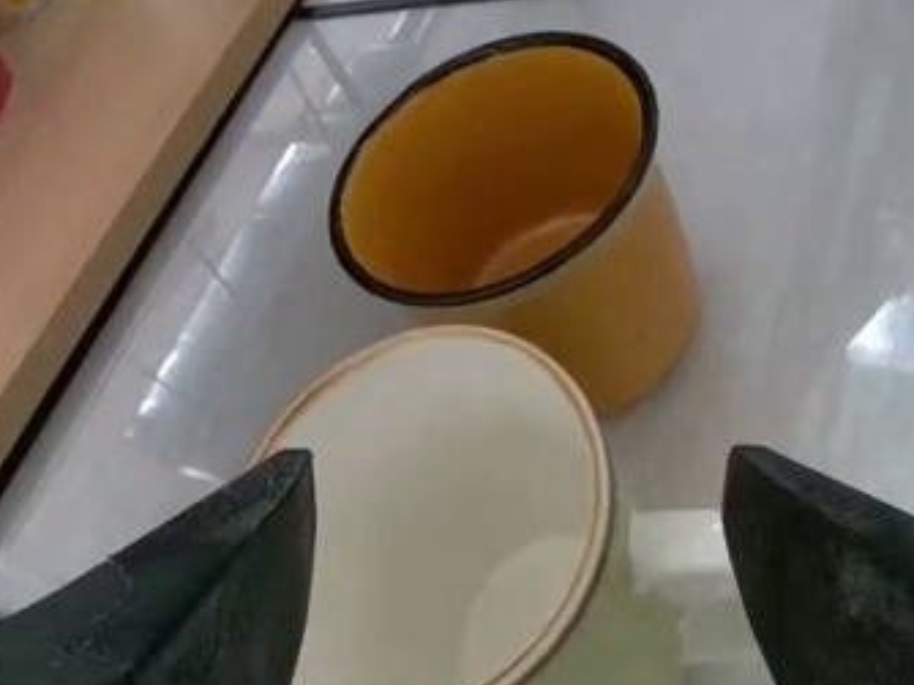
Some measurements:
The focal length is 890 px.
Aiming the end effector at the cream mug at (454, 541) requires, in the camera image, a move down.
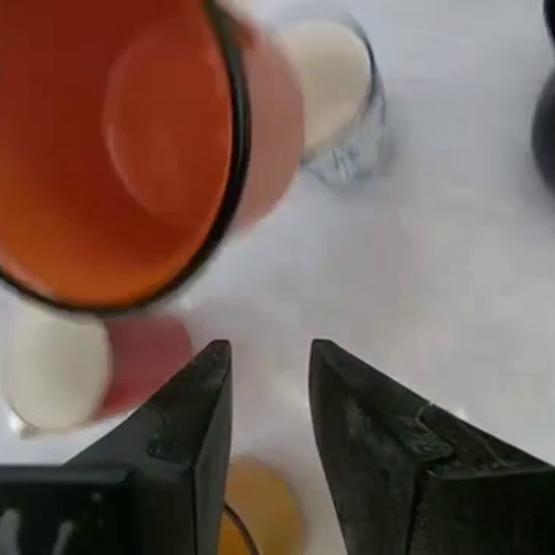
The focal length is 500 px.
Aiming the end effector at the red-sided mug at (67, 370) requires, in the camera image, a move down.
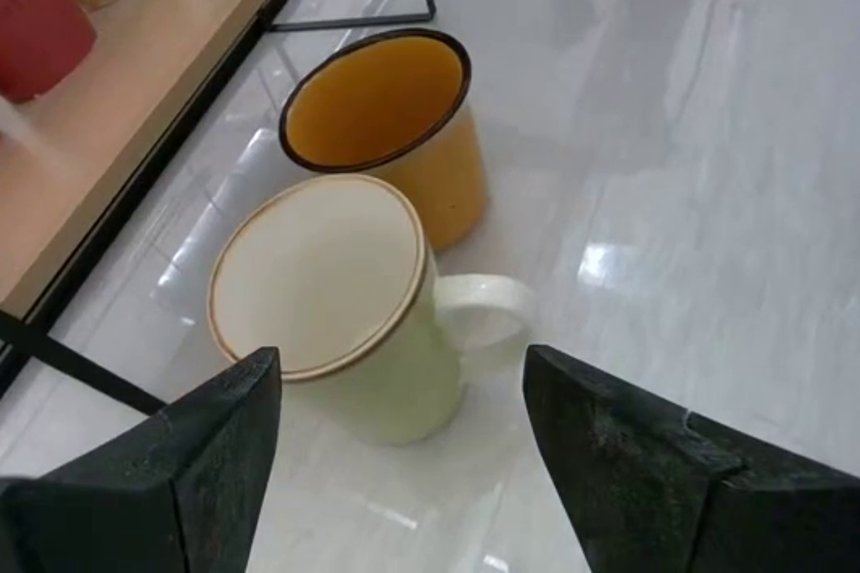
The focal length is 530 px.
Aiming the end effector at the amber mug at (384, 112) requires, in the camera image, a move up.
